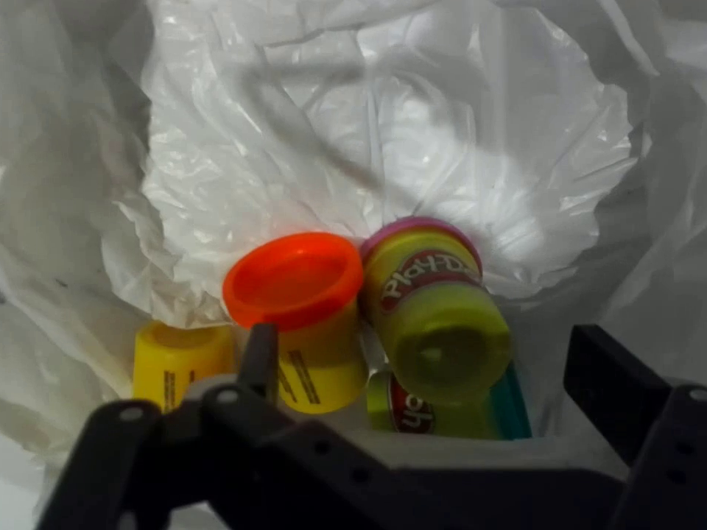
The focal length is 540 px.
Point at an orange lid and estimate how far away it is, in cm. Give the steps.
Pixel: (292, 282)
Endpoints: (225, 304), (359, 260)
Size in pixels = √((359 - 225)² + (304 - 260)²) = 141 px
Real size ≈ 4.8 cm
Distance from the camera = focal length × real size / size in pixels = 540 × 4.8 / 141 = 18.4 cm
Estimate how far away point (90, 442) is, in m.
0.099
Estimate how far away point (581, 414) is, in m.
0.222
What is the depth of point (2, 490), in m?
0.296
